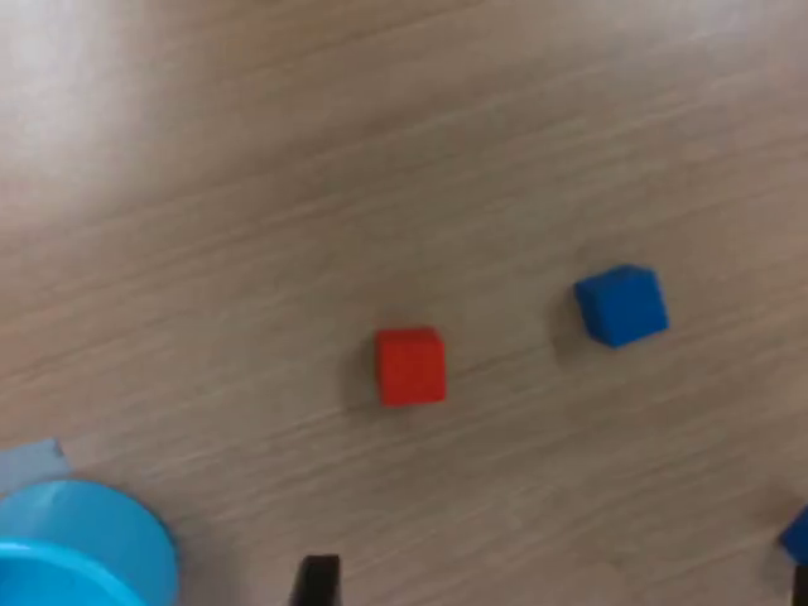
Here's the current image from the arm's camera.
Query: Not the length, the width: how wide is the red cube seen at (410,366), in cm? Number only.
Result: 2.8
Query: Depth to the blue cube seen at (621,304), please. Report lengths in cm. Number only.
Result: 31.3
